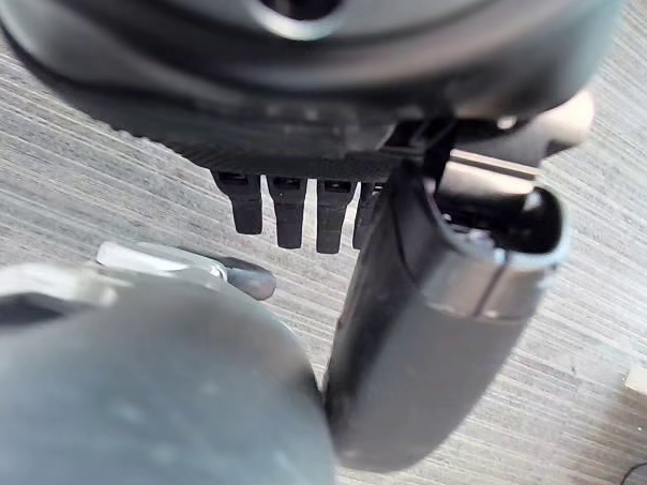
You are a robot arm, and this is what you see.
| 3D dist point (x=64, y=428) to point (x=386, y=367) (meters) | 0.072 |
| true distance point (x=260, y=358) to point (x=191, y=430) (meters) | 0.026 |
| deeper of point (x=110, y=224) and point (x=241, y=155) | point (x=110, y=224) |
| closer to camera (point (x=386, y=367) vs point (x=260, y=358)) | point (x=386, y=367) |
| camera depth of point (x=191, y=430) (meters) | 0.076 |
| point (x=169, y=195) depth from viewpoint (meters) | 0.620 |
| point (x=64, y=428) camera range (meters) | 0.072 |
